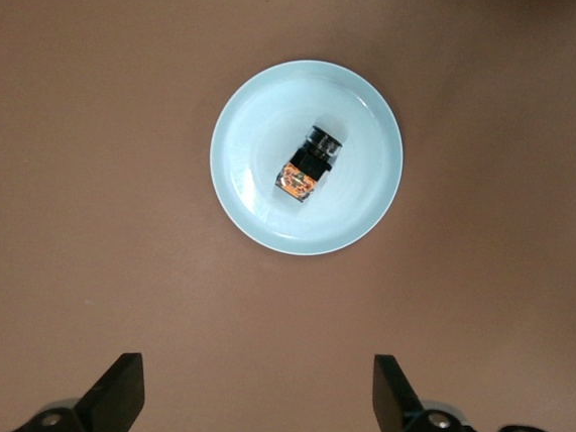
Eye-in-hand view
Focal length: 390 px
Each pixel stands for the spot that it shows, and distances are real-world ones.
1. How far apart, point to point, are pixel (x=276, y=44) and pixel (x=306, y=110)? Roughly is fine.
3 inches
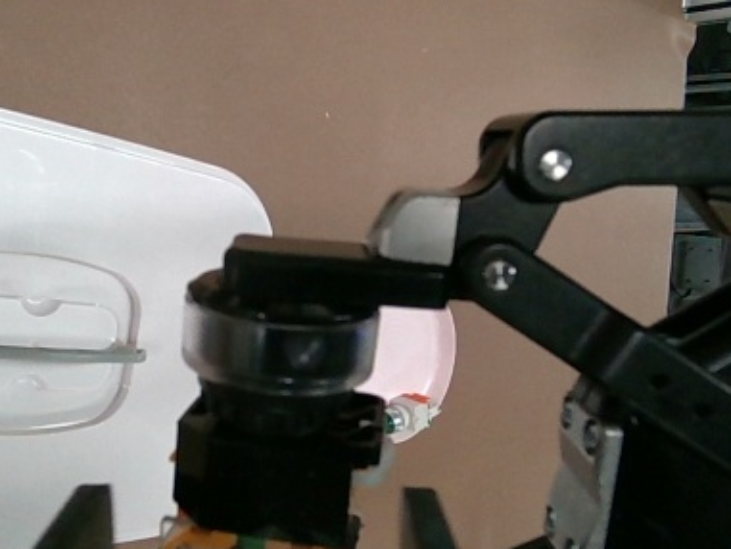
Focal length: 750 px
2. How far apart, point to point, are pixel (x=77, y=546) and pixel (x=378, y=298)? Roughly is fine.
3 inches
